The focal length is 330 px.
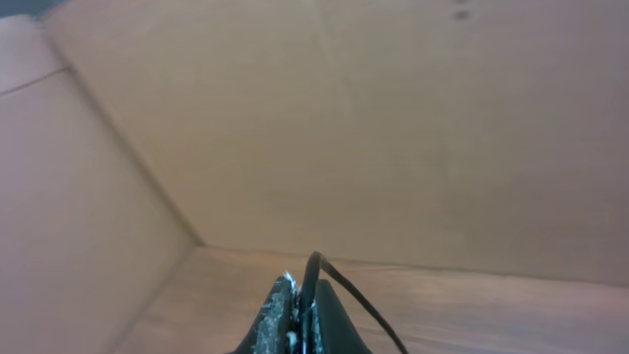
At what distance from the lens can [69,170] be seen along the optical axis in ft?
2.705

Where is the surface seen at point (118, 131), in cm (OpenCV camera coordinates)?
(-53.8, -12.4, 88.2)

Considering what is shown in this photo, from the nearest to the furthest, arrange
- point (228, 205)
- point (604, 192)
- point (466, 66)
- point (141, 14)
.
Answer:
point (466, 66) < point (604, 192) < point (141, 14) < point (228, 205)

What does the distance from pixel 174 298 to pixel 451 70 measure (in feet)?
3.198

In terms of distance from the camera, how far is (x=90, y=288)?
86.0 centimetres

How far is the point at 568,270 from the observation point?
0.590m

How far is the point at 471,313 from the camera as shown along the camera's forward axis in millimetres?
624

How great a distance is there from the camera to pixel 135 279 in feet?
3.169

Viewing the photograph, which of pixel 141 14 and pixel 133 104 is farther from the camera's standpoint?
pixel 133 104

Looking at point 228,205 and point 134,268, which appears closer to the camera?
point 228,205

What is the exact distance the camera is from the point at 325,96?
0.554 m

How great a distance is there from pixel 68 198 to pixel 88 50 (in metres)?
0.373

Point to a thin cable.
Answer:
(357,296)

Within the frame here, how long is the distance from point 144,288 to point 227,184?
47.0cm

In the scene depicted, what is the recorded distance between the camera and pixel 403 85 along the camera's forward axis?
0.490 metres

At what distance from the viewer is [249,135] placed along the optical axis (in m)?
0.687

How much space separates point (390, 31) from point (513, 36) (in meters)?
0.151

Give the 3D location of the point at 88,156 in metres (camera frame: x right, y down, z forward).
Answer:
(-0.609, -0.054, 0.863)
